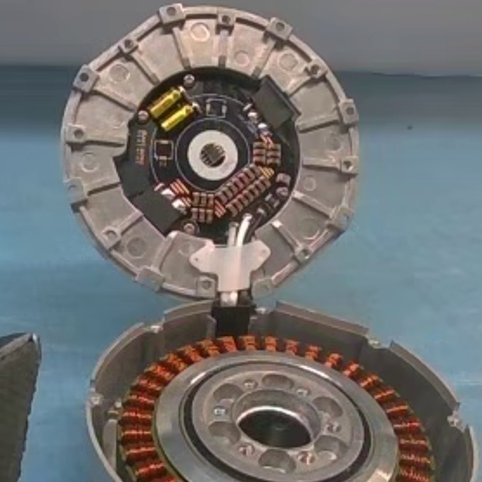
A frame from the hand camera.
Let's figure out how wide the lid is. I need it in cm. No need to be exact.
Approx. 9 cm
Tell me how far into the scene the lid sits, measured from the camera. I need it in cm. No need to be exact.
Approx. 21 cm
